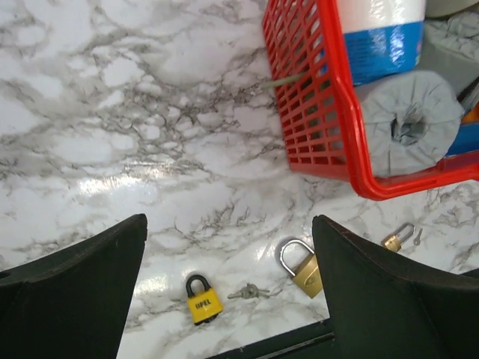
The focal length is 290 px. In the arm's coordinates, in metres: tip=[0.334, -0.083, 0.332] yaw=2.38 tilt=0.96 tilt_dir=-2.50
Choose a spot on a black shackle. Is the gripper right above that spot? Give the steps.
Black shackle: at (197, 277)
Going straight down, the gripper lands at: (189, 208)
Error right in the image ≈ 0.012 m
Error up in the image ≈ -0.104 m
Image right, in the arm's axes = (cos(yaw), sin(yaw)) = (cos(2.38), sin(2.38)) = (-0.724, 0.690)
Image up, in the arm's axes = (-sin(yaw), cos(yaw)) = (-0.690, -0.724)
Move = error right × image right + error up × image up = 0.012 × (-0.724, 0.690) + (-0.104) × (-0.690, -0.724) = (0.063, 0.084) m
Goal = tip + move = (0.334, -0.083) + (0.063, 0.084) = (0.397, 0.001) m
Distance to move = √(0.063² + 0.084²) = 0.105 m
Lined up (within 0.02 m)? 0.105 ≥ 0.02, so no
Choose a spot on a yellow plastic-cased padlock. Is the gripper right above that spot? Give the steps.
Yellow plastic-cased padlock: at (205, 306)
Going straight down, the gripper lands at: (189, 208)
Error right in the image ≈ 0.023 m
Error up in the image ≈ -0.143 m
Image right, in the arm's axes = (cos(yaw), sin(yaw)) = (cos(2.38), sin(2.38)) = (-0.724, 0.690)
Image up, in the arm's axes = (-sin(yaw), cos(yaw)) = (-0.690, -0.724)
Move = error right × image right + error up × image up = 0.023 × (-0.724, 0.690) + (-0.143) × (-0.690, -0.724) = (0.082, 0.119) m
Goal = tip + move = (0.334, -0.083) + (0.082, 0.119) = (0.416, 0.036) m
Distance to move = √(0.082² + 0.119²) = 0.145 m
Lined up (within 0.02 m)? 0.145 ≥ 0.02, so no
